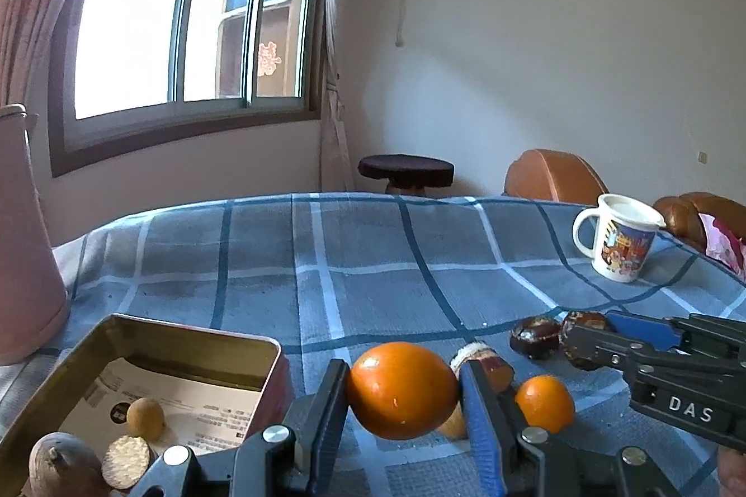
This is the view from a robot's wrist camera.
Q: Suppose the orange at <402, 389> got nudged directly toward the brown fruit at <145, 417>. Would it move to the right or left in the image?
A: Left
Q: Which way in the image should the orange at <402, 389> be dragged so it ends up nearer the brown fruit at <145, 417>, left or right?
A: Left
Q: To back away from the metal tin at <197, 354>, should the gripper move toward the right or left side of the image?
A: Right
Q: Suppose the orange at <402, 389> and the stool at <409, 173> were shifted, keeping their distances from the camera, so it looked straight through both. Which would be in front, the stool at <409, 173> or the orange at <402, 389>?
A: The orange
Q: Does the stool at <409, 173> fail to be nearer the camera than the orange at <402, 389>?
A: Yes
